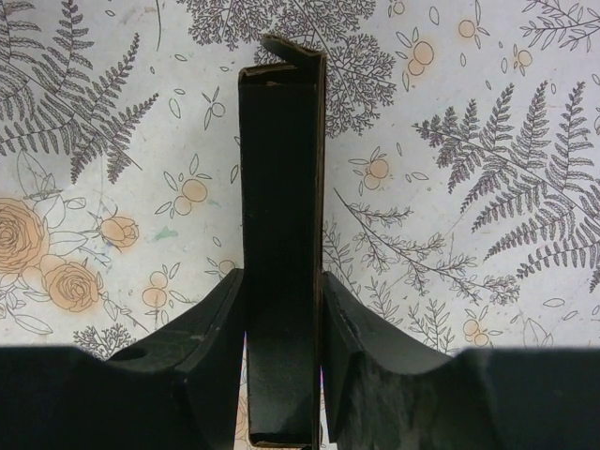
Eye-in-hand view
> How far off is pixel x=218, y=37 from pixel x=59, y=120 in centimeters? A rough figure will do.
Roughly 9 centimeters.
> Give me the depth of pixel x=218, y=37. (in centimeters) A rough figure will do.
Roughly 19 centimeters.
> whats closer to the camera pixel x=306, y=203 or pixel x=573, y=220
Pixel x=306, y=203.
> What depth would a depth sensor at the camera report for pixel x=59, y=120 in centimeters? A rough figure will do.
Roughly 19 centimeters.
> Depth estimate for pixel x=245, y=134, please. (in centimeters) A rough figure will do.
Roughly 12 centimeters.
